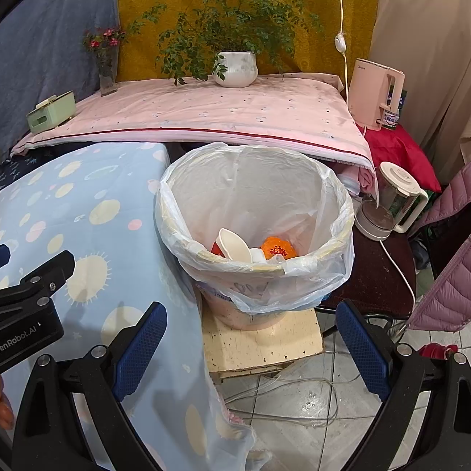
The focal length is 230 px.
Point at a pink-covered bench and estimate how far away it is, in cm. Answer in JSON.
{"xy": [214, 112], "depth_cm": 42.9}
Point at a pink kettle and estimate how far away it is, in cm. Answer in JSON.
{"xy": [375, 94], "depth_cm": 52.0}
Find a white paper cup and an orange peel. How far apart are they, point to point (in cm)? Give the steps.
White paper cup: at (232, 244), depth ≈ 35.1 cm
Orange peel: at (278, 248), depth ≈ 43.6 cm
Offset in the image plane ≈ 8.1 cm
Depth offset = 43.6 - 35.1 = 8.5 cm
Straight-line distance = √(offset in the image plane² + depth offset²) = √(8.1² + 8.5²) = 11.7 cm
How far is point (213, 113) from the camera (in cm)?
42.2
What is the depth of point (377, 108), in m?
0.555
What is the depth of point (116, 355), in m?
0.064
